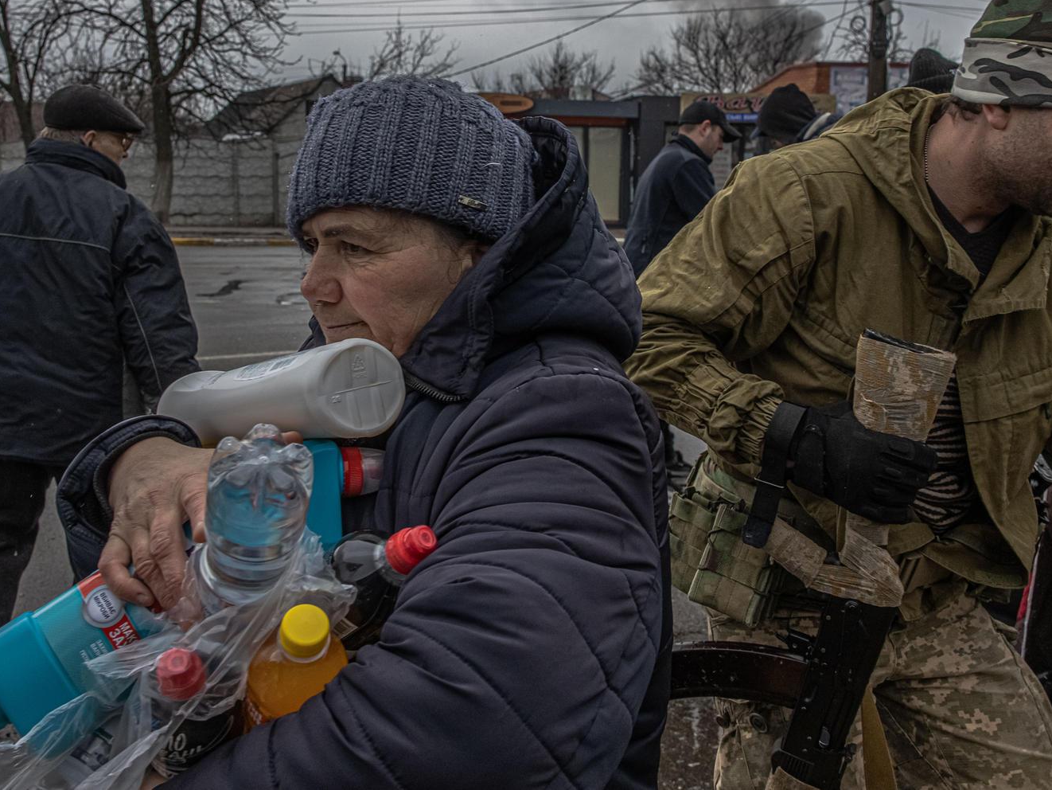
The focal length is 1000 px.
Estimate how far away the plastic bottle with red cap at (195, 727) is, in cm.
92.4
